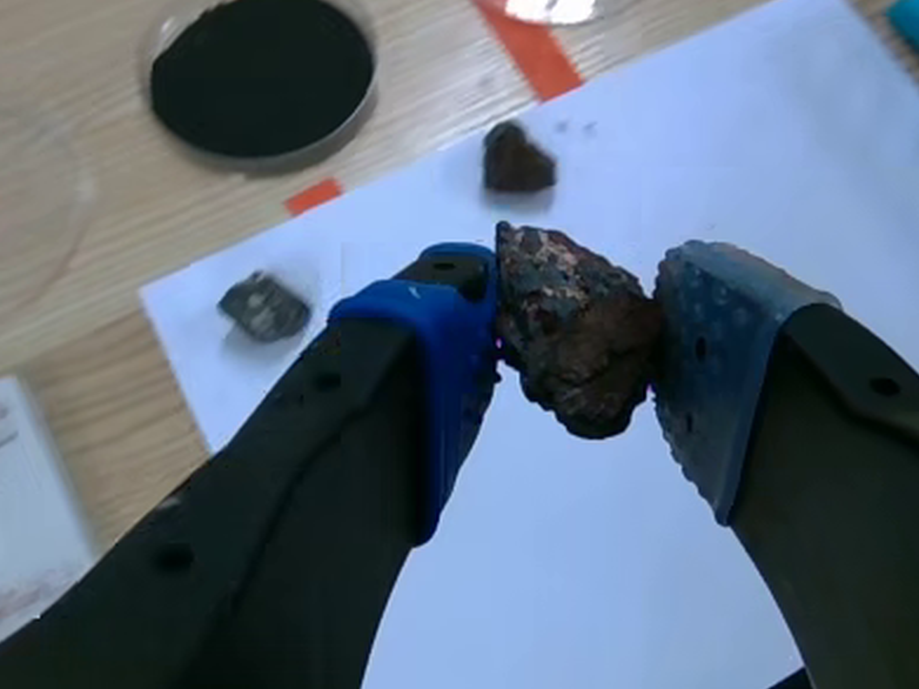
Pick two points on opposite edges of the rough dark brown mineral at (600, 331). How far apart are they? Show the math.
Physical size ~ 2.4 cm
Edges: (499, 331), (659, 331)
Size in pixels = 659 - 499 = 160 px
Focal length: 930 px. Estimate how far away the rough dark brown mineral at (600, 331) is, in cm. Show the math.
Depth = focal length * physical size / size in pixels = 930 * 2.4 / 160 = 13.9 cm
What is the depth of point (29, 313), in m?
0.309
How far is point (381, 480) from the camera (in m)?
0.107
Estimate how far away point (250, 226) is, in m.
0.325
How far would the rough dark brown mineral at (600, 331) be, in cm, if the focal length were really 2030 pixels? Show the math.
Depth = focal length * physical size / size in pixels = 2030 * 2.4 / 160 = 30.4 cm
